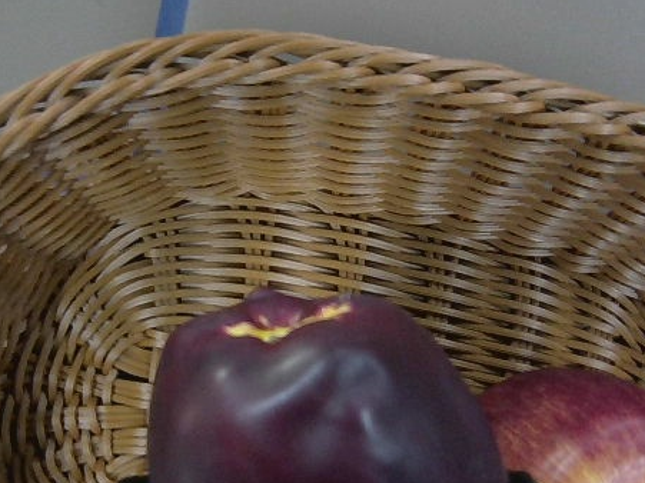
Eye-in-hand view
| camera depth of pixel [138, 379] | 234 mm |
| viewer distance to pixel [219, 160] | 218 mm |
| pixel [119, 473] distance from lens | 230 mm |
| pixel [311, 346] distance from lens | 137 mm |
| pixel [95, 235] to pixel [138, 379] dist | 54 mm |
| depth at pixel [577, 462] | 182 mm |
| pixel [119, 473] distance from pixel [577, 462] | 150 mm |
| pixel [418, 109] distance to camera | 203 mm |
